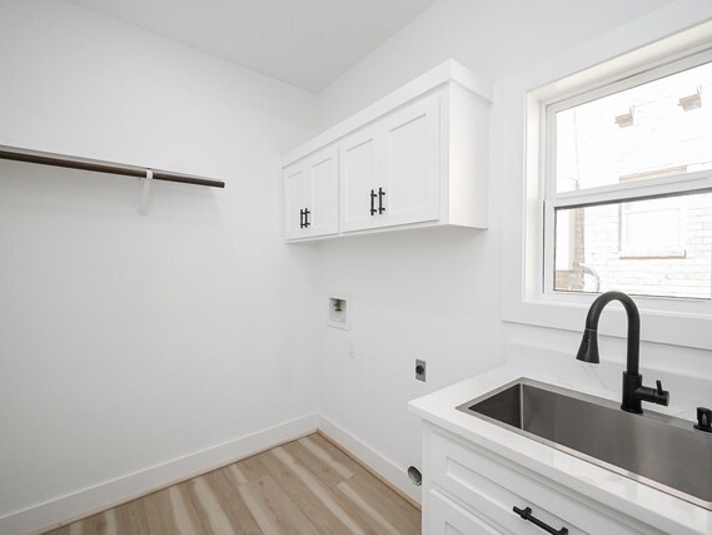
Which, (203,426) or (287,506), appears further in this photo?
(203,426)

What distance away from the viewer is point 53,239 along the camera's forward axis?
1.77 m

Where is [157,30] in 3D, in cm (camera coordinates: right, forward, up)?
(-121, 202, 143)

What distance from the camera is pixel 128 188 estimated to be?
6.48ft

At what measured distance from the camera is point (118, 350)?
197cm

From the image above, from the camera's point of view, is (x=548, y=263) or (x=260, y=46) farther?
(x=260, y=46)

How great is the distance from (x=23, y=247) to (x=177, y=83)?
4.23ft

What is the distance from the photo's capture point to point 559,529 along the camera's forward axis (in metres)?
0.84

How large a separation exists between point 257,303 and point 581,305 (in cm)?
198

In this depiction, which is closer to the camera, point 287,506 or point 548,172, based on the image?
point 548,172

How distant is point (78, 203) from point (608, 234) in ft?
8.54

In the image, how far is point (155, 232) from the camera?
2070mm

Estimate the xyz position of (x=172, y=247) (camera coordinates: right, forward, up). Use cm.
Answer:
(-117, 213, 13)

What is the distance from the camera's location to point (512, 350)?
151cm

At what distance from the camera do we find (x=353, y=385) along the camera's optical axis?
96.3 inches

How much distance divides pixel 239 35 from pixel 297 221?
119cm

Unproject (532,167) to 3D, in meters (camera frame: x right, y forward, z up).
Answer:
(0.77, 1.50, 0.44)

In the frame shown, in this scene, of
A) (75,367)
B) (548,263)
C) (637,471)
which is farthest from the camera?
(75,367)

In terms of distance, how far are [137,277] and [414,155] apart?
5.74 feet

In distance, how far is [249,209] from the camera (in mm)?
2449

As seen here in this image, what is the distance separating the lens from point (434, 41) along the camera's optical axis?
6.08 ft

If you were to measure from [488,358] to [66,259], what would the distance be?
226 centimetres

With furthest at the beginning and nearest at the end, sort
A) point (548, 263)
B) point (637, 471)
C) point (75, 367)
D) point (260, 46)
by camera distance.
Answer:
point (260, 46), point (75, 367), point (548, 263), point (637, 471)
